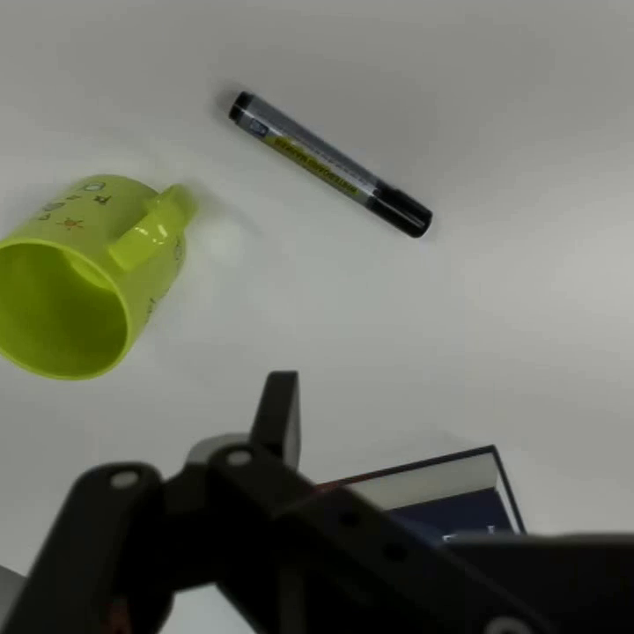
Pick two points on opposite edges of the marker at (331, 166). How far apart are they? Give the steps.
Physical span: about 12.8 cm
Opposite edges: (233, 101), (427, 229)
Span in pixels = sqrt((427 - 233)^2 + (229 - 101)^2) = 232 px
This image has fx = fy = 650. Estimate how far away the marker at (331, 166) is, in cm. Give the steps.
Distance = focal length * physical span / span in pixels = 650 * 12.8 / 232 = 35.9 cm
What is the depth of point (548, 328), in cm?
42.3
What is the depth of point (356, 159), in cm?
37.2
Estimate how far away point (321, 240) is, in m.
0.40
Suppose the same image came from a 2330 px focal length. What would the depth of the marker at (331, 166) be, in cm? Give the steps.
Distance = focal length * physical span / span in pixels = 2330 * 12.8 / 232 = 128.6 cm
